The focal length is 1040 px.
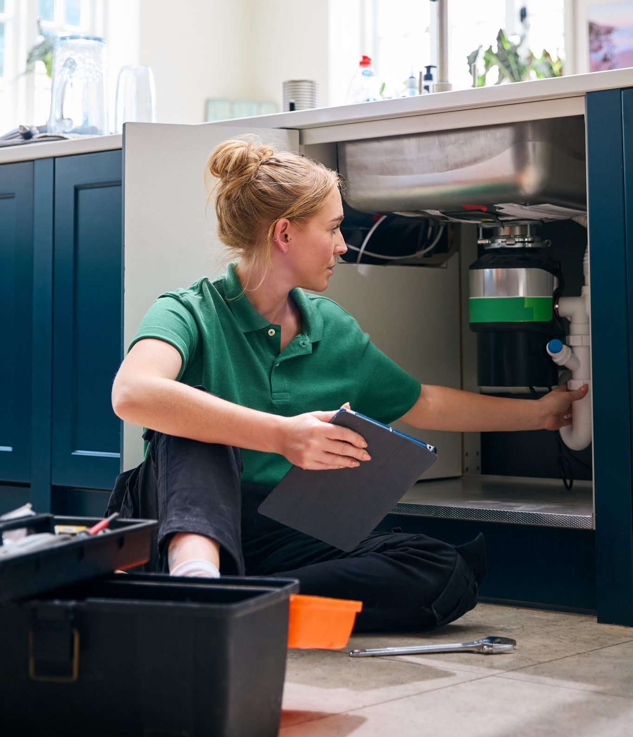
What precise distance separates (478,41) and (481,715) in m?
5.27

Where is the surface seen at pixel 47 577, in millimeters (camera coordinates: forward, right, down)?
(958, -249, 193)

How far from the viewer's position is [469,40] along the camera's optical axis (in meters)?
5.90

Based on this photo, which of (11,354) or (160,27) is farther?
(160,27)

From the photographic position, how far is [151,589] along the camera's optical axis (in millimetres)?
1032

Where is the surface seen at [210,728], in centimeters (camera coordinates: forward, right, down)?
(93, -10, 32)

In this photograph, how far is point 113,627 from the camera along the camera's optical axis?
0.95 metres

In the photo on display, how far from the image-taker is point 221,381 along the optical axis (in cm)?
158

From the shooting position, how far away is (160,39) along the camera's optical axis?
615cm

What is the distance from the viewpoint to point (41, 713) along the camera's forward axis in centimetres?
97

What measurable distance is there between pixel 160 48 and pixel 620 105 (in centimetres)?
496

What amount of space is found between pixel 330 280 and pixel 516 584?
0.70 meters

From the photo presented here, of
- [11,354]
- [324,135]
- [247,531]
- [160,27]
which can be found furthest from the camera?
[160,27]

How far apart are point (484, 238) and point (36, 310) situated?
0.98m

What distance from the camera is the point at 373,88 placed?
291cm

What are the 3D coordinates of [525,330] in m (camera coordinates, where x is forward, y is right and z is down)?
(1.95, 0.39, -0.07)

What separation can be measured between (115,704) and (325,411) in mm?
755

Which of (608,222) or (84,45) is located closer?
(608,222)

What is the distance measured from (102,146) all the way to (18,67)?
3.78m

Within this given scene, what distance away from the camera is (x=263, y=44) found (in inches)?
263

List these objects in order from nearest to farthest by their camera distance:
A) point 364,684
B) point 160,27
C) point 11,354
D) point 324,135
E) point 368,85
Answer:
1. point 364,684
2. point 324,135
3. point 11,354
4. point 368,85
5. point 160,27

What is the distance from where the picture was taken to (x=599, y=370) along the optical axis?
164 cm

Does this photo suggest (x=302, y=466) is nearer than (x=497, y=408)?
Yes
